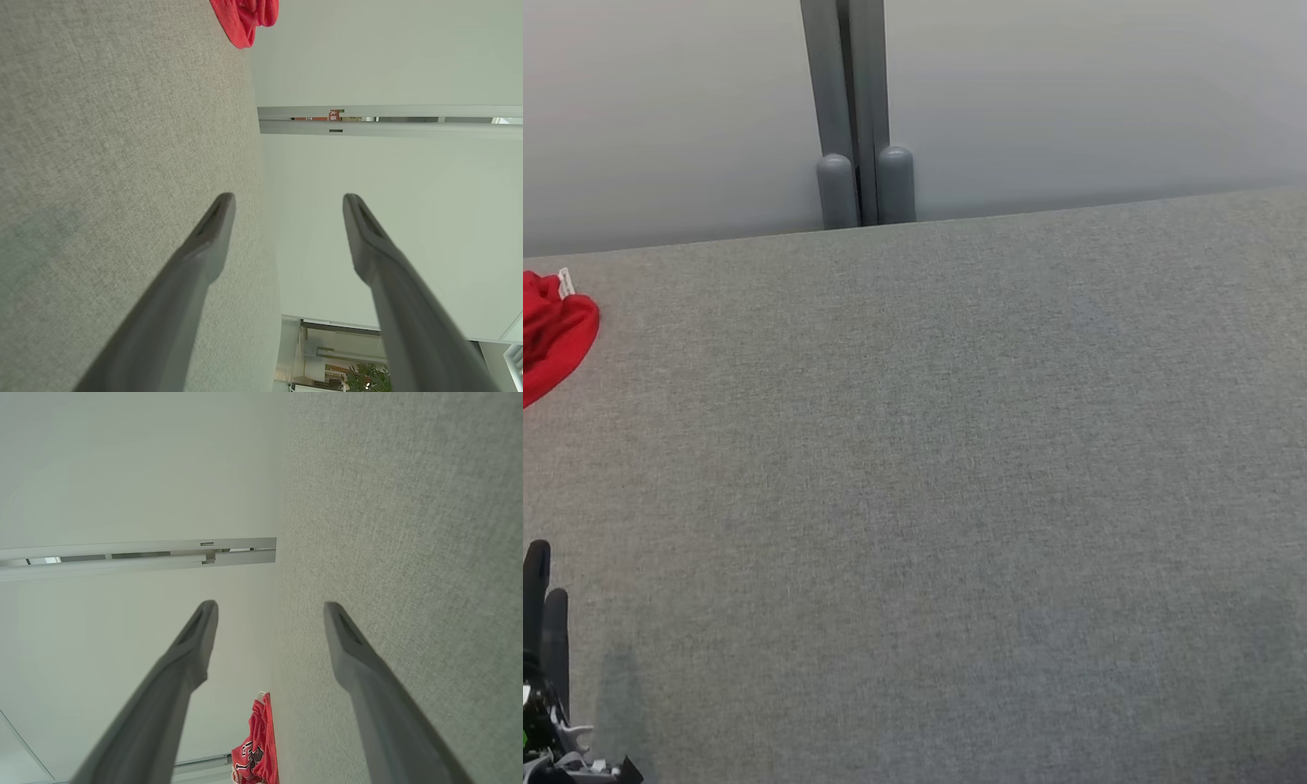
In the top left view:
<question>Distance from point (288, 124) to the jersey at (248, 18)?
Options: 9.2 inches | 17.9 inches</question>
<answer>17.9 inches</answer>
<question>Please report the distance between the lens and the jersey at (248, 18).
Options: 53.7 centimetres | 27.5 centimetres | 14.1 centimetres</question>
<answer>27.5 centimetres</answer>
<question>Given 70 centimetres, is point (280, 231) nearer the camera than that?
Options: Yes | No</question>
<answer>No</answer>
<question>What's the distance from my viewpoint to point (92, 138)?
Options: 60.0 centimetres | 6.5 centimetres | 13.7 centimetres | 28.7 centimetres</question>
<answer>13.7 centimetres</answer>
